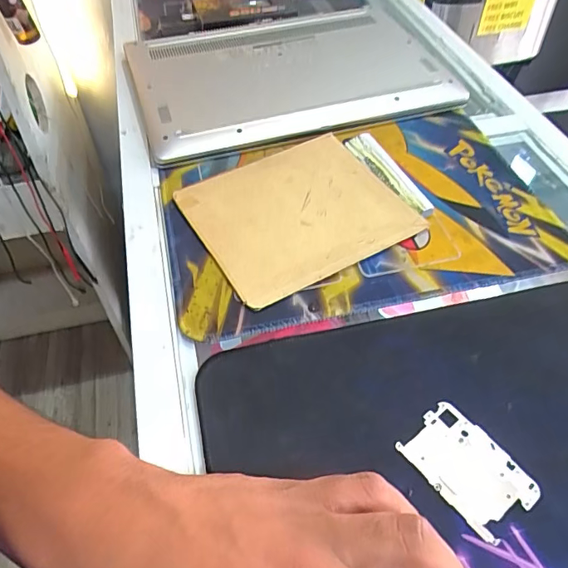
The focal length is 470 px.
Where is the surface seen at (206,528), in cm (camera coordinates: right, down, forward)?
(-2.9, 9.1, 17.5)

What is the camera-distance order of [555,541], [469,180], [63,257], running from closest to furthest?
[555,541] < [469,180] < [63,257]

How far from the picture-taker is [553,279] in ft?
1.117

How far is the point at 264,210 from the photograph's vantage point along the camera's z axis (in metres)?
0.368

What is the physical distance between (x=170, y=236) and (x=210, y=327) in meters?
0.090

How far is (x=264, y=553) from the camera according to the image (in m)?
0.167

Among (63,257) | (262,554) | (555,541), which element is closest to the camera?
(262,554)

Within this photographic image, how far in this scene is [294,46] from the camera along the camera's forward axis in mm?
526

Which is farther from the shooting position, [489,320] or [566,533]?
[489,320]

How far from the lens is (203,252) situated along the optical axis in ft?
1.133

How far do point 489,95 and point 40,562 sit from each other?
21.45 inches

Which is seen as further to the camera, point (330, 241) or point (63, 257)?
point (63, 257)

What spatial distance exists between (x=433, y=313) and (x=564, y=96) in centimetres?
180.4

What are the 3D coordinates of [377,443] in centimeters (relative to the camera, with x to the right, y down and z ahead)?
(5.2, 8.9, 26.3)

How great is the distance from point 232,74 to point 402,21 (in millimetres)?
227

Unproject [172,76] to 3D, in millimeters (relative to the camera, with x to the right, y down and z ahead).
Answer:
(-126, -234, 533)

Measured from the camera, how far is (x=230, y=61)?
51.1cm

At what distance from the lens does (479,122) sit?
1.573ft

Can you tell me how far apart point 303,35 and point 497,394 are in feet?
1.535

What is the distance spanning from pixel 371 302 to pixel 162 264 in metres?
0.151

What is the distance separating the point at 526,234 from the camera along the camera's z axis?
366 millimetres

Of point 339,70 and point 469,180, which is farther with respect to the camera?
point 339,70

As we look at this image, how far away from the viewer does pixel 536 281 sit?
338 millimetres
